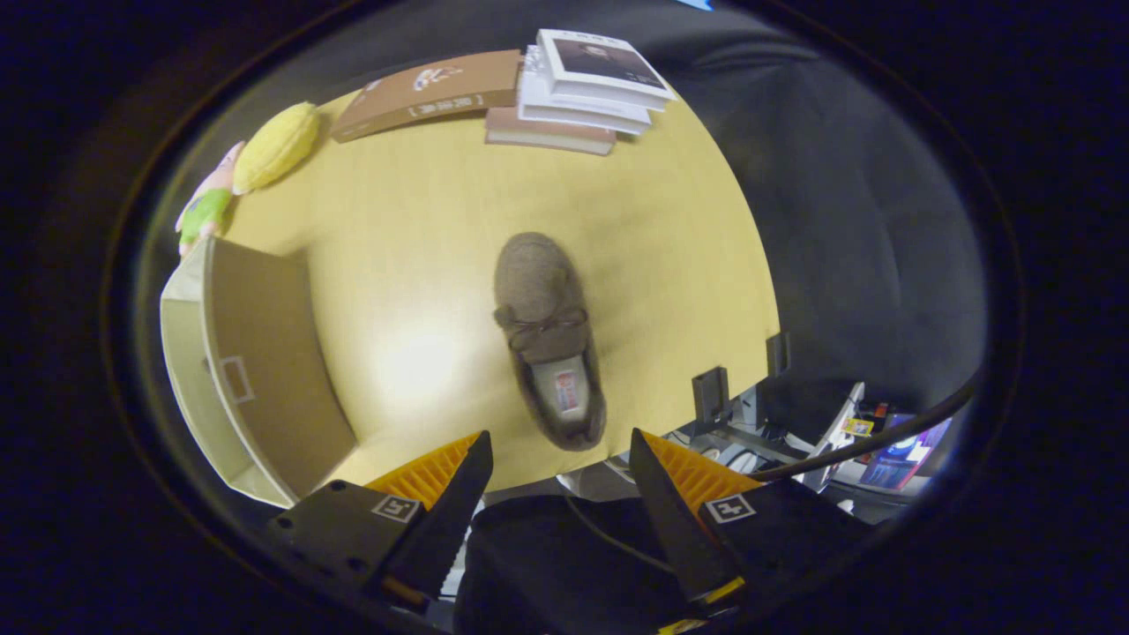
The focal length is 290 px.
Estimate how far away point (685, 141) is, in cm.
36.1
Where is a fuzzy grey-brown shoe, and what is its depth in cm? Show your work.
Pixel: (539, 296)
Edge pixels: (511, 352), (590, 332)
Apparent size = sqrt((590 - 511)^2 + (352 - 332)^2) = 81 px
Real size: about 7.1 cm
Distance = focal length * real size / apparent size = 290 * 7.1 / 81 = 25.4 cm
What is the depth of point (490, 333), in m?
0.301
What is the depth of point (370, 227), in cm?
25.9
